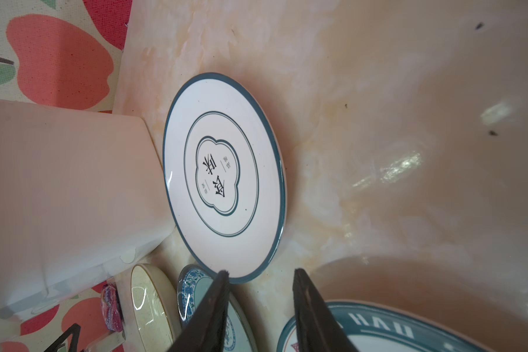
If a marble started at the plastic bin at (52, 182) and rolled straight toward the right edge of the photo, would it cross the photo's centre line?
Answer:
yes
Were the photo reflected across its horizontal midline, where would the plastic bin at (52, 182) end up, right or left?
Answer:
left
